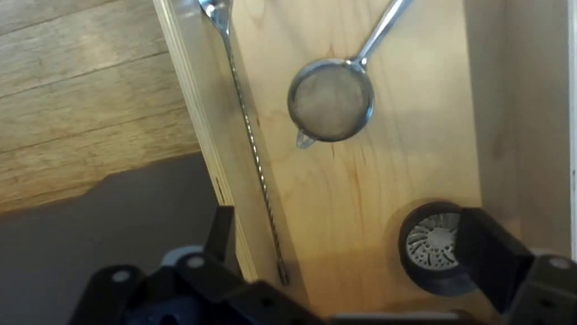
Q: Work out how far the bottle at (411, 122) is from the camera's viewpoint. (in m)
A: Not found.
